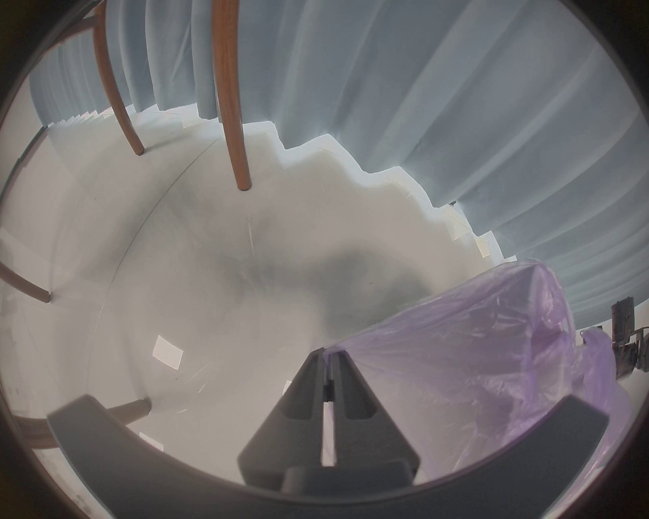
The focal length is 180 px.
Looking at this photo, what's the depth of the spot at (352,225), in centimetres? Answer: 33.9cm
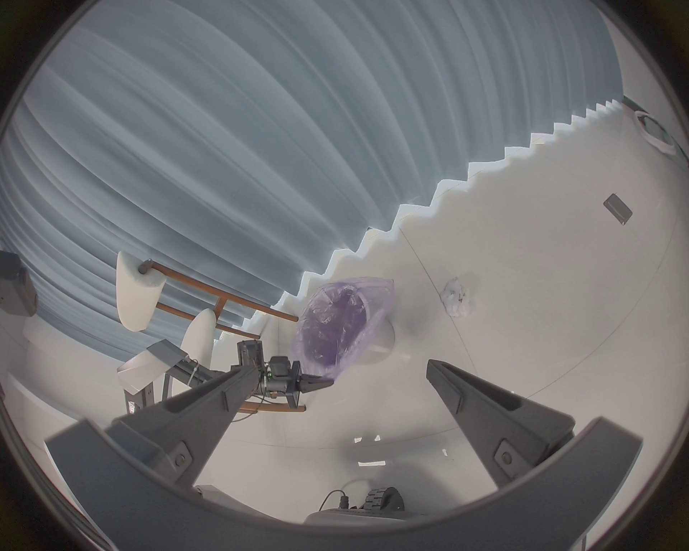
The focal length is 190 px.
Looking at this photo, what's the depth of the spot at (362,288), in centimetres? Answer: 46.0cm
